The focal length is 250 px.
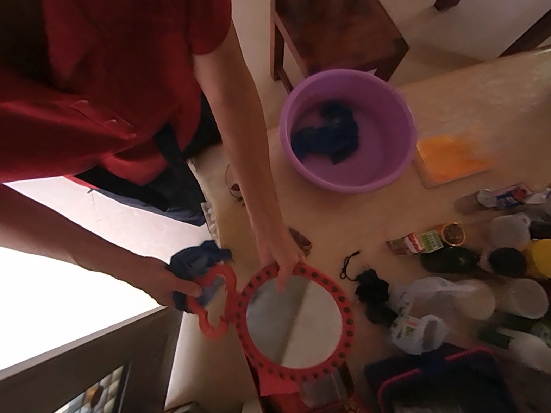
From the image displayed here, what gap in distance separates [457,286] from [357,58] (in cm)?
102.0

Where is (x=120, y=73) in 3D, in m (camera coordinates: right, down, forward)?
(-0.137, -0.119, 0.221)

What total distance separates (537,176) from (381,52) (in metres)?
0.734

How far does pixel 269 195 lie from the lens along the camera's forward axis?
0.376 m

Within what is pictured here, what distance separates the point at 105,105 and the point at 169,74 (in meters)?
0.076

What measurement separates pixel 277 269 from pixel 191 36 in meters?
0.325

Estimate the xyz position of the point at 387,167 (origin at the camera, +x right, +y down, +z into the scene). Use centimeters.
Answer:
(31.6, -10.9, 70.1)

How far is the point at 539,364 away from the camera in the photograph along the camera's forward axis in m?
0.482

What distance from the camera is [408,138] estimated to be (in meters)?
0.623

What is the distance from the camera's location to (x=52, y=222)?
13.95 inches

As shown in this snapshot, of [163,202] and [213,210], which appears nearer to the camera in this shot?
[163,202]

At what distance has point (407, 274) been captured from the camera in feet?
2.086

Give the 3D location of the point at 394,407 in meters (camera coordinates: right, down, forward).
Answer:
(0.235, 0.397, 0.490)

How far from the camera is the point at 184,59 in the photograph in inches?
10.48

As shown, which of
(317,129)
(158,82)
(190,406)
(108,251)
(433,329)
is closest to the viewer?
(158,82)

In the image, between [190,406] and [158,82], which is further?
[190,406]

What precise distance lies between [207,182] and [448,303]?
66.6cm

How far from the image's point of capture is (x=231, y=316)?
16.73 inches

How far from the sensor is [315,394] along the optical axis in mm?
470

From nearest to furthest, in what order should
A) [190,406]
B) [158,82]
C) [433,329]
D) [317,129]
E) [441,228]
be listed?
[158,82] < [433,329] < [441,228] < [317,129] < [190,406]

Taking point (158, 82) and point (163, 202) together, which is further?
point (163, 202)

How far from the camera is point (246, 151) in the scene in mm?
360

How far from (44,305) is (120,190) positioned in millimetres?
2012
